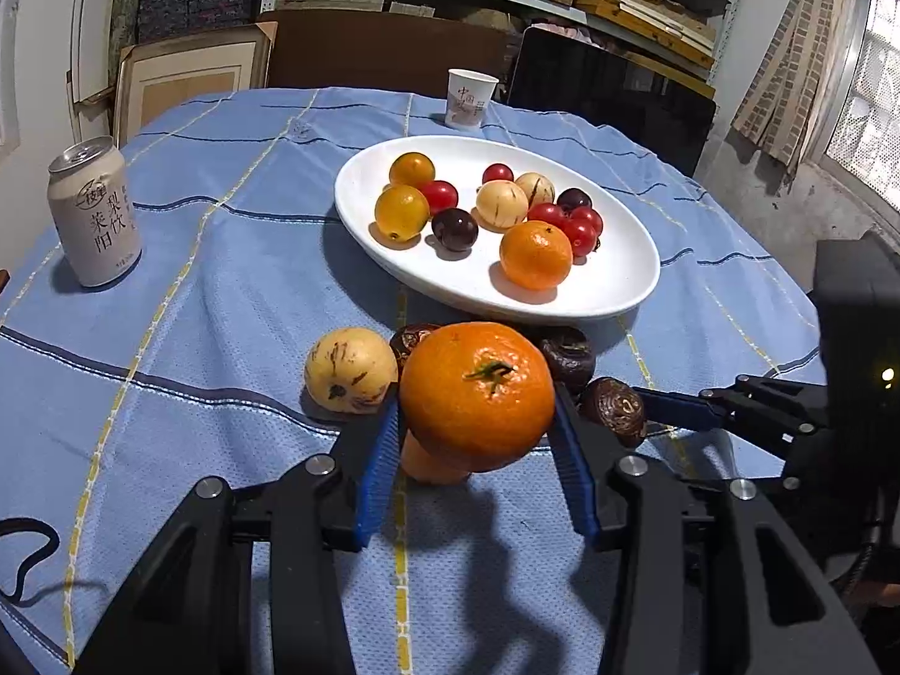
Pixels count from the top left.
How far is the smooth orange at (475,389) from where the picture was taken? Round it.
10 centimeters
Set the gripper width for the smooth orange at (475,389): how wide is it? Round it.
4 centimeters
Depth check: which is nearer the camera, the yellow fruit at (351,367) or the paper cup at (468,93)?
the yellow fruit
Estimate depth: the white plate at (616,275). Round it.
29 centimeters
